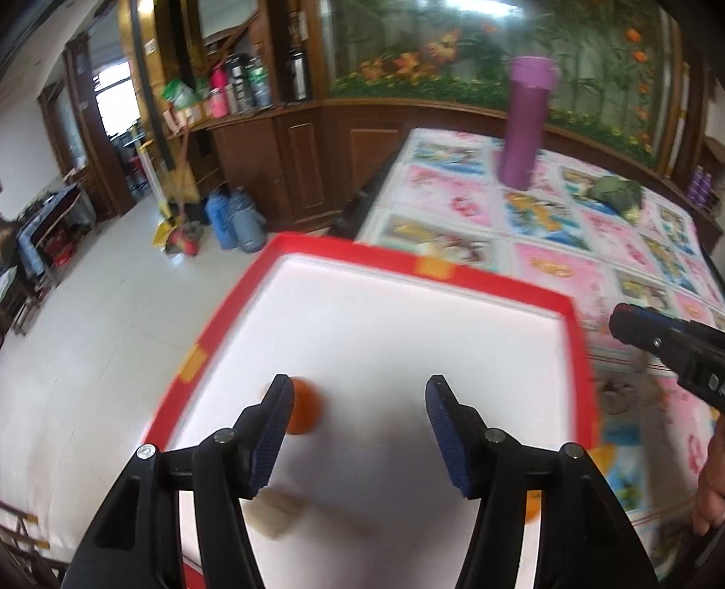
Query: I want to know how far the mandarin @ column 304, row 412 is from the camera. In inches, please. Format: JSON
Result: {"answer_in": 5.6}
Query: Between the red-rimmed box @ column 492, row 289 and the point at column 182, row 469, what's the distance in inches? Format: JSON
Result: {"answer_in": 9.0}
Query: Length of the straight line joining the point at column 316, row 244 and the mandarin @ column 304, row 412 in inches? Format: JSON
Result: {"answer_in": 5.7}
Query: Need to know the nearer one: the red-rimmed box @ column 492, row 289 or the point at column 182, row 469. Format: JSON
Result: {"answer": "point at column 182, row 469"}
